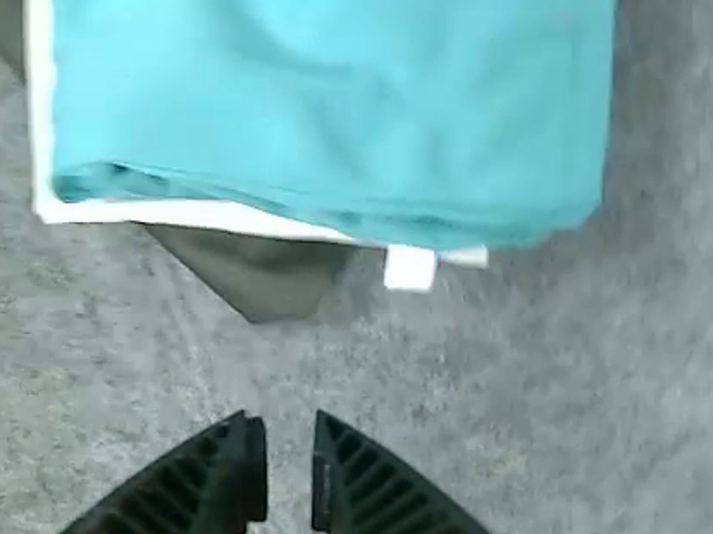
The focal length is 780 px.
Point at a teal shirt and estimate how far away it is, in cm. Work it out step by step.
Position in the image: (324, 64)
Edges: (57, 88), (610, 88)
Apparent size = 610 - 57 = 553 px
Actual size ≈ 15.2 cm
Depth = focal length · actual size / apparent size = 780 · 15.2 / 553 = 21.4 cm
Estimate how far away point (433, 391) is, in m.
0.286
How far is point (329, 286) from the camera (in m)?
0.261
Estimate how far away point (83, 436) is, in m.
0.283
